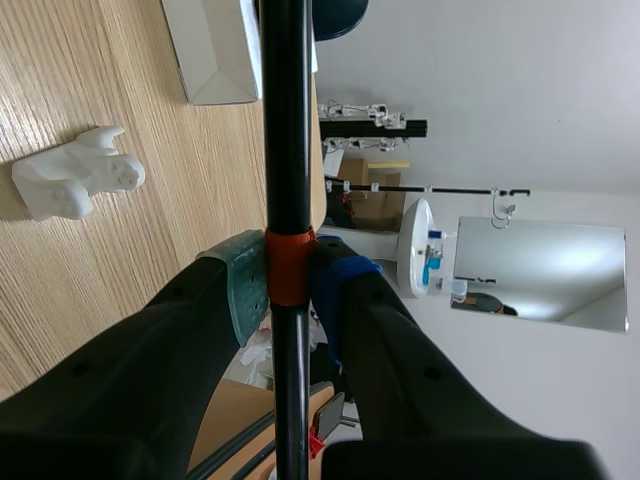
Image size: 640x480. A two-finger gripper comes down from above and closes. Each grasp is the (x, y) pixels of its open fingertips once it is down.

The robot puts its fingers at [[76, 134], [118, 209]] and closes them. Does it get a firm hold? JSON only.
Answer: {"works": true}

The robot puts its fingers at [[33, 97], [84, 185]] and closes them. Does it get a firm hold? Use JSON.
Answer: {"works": false, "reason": "slips"}

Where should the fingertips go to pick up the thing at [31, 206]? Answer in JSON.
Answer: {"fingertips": [[11, 192], [129, 142]]}

